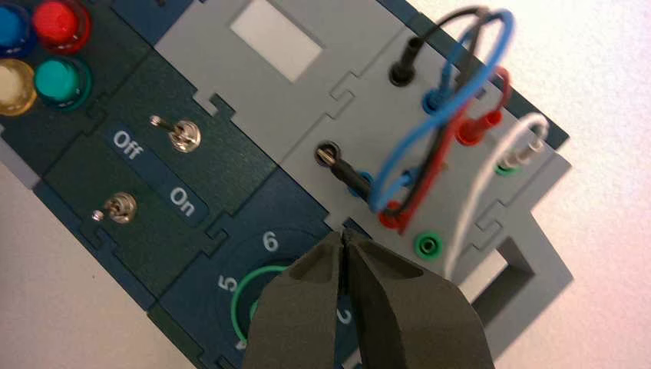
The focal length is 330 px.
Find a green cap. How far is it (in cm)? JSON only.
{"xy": [57, 77], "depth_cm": 17.7}
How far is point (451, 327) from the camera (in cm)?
7.0
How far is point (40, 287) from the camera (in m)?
0.276
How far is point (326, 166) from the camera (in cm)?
16.8
